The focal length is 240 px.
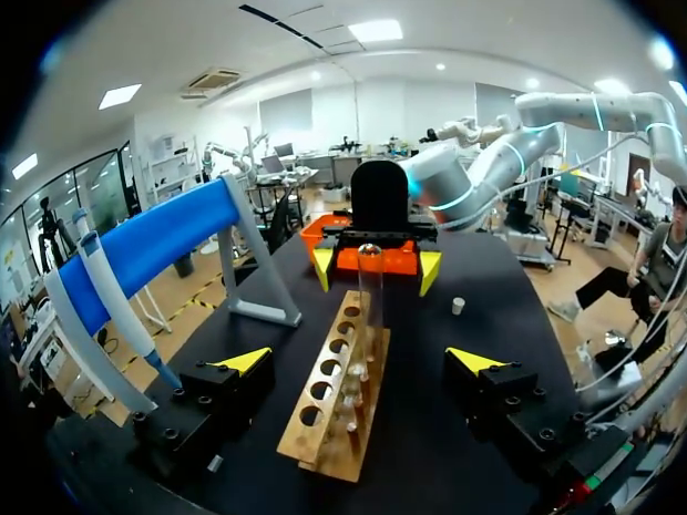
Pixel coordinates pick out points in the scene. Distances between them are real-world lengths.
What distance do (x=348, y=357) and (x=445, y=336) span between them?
0.650 ft

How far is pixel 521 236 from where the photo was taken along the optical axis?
5.425 ft

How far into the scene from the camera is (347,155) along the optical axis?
155.23 inches

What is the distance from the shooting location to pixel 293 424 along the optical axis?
0.558 feet

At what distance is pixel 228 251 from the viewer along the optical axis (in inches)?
14.88

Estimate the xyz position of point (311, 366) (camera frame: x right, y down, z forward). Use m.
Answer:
(-0.049, 0.163, 0.326)

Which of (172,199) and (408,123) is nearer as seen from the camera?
(172,199)

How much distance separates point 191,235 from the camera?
239 mm

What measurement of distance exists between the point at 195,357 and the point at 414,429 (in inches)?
14.80

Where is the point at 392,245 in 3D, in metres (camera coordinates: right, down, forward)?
(0.059, -0.015, 0.278)

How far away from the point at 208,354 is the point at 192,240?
22.7 cm

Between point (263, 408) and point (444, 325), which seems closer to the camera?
point (263, 408)

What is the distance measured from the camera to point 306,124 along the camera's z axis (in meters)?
5.027

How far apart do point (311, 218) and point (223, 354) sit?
298.3 cm

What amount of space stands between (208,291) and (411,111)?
15.908ft

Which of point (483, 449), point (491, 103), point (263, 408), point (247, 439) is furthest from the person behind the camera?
point (491, 103)

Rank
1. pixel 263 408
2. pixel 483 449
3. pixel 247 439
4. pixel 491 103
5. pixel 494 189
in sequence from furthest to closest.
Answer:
pixel 491 103 → pixel 494 189 → pixel 263 408 → pixel 247 439 → pixel 483 449

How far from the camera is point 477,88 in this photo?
3409 mm

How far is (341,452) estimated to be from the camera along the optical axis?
0.193 m

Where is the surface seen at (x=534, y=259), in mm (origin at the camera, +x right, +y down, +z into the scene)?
(1774, 2, 1666)

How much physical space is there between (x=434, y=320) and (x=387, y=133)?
507.1 cm

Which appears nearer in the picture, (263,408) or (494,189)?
(263,408)

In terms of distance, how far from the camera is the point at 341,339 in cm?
26.2
